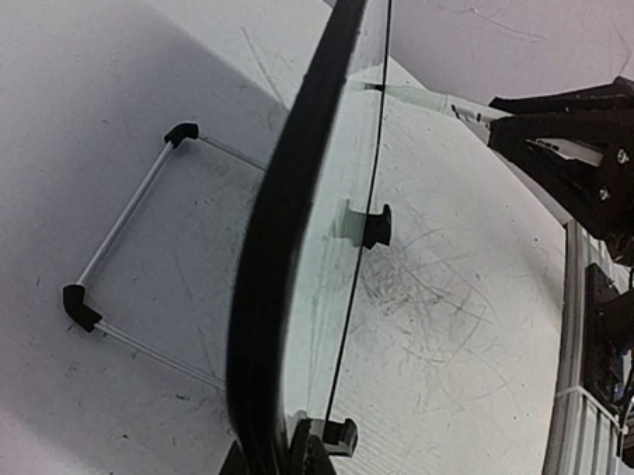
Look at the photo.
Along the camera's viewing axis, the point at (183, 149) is 31.3 cm out.
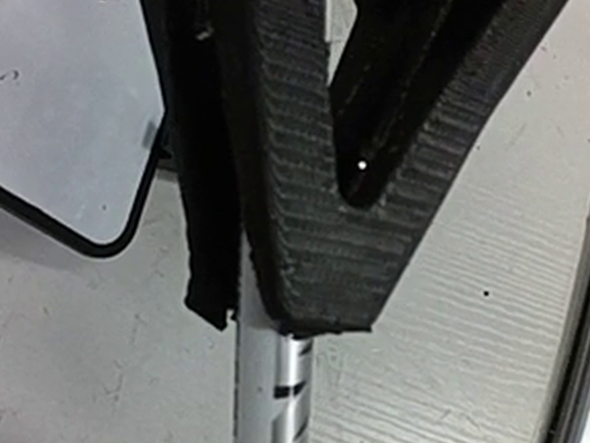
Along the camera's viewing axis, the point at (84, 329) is 30.3 cm out.
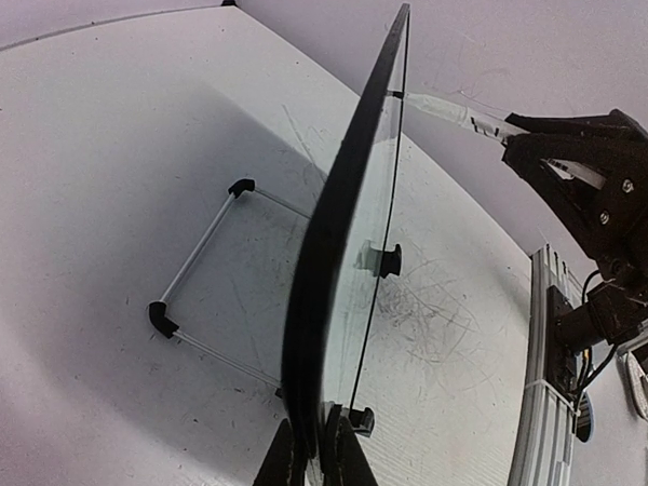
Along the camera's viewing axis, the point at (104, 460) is 15.8 cm out.
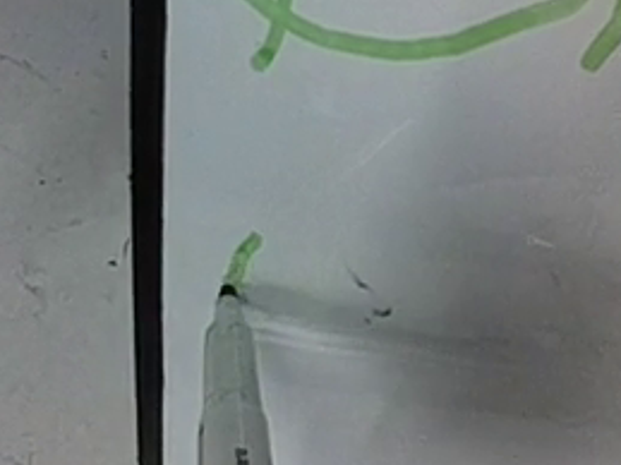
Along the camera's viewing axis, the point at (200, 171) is 13.6 cm out.
